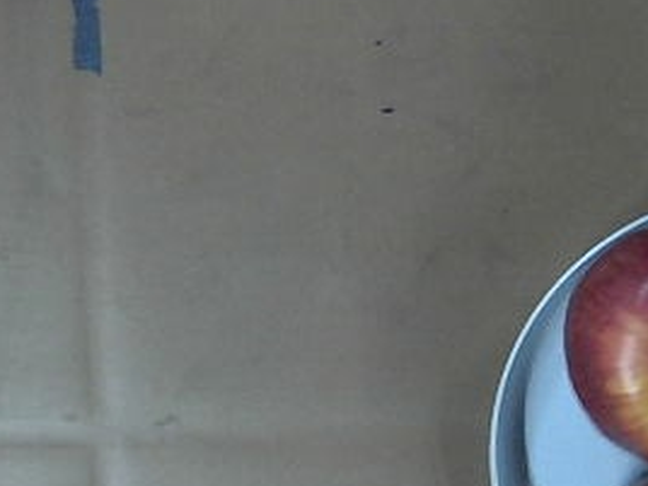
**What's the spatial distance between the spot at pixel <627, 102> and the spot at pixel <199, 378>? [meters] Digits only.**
0.181

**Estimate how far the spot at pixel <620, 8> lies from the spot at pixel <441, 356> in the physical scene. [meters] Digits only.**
0.136

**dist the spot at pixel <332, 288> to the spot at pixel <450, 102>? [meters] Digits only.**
0.078

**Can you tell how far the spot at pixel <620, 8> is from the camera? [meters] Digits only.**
0.388

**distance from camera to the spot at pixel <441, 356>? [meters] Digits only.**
0.402

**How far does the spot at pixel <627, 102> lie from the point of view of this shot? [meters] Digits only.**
0.390

